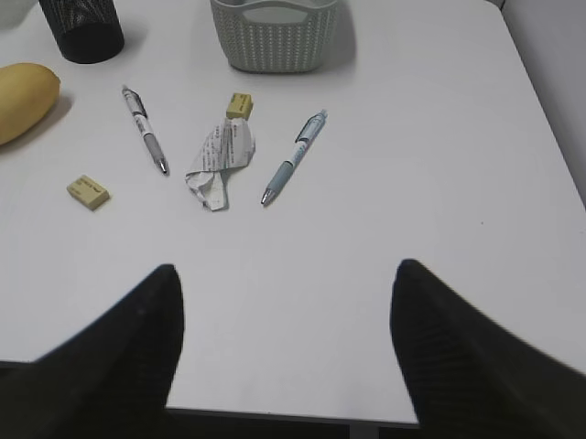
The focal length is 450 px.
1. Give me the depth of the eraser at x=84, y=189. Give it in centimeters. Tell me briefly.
From the viewpoint of this photo, the eraser at x=84, y=189 is 41.1 centimeters away.
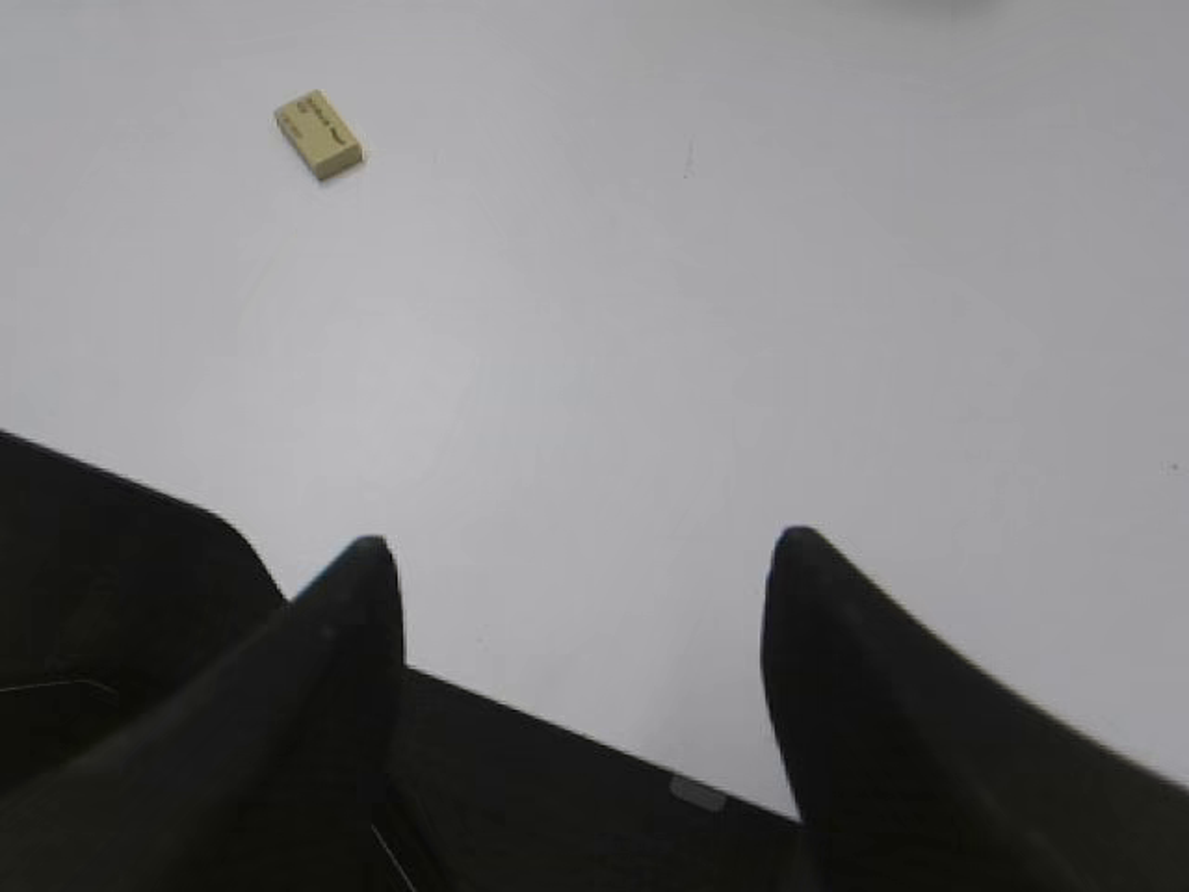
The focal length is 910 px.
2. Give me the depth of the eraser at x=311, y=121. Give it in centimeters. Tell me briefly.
From the viewpoint of this photo, the eraser at x=311, y=121 is 36.6 centimeters away.
